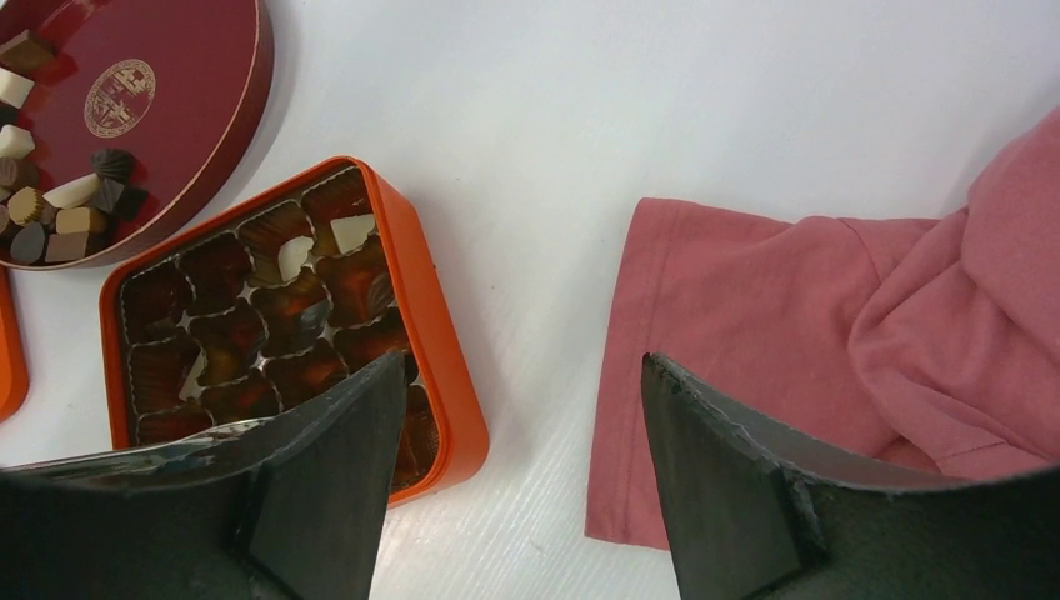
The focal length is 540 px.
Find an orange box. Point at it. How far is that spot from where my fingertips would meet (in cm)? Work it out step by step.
Where the fingertips would meet: pixel (521, 362), depth ≈ 15.0 cm
Orange box: pixel (170, 318), depth ≈ 32.6 cm
Forward = object depth - fingertip depth = 32.6 - 15.0 = 17.6 cm
Right of the fingertips ≈ -21.5 cm
Down from the fingertips ≈ -0.7 cm
Distance = √(forward² + right² + down²) = √(17.6² + (-21.5)² + (-0.7)²) = 27.8 cm
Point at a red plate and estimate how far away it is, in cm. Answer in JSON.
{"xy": [153, 86], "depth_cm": 42.5}
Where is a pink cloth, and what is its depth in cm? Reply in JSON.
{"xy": [866, 325], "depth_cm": 24.0}
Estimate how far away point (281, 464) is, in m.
0.074
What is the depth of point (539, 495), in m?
0.285
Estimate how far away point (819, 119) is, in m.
0.293
